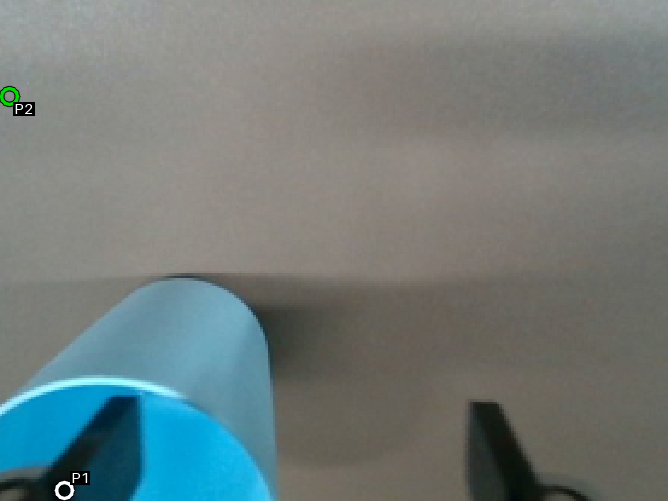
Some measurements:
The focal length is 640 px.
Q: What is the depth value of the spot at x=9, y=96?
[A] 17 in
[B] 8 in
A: [B] 8 in
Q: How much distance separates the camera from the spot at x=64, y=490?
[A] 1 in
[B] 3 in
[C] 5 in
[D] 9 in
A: [C] 5 in
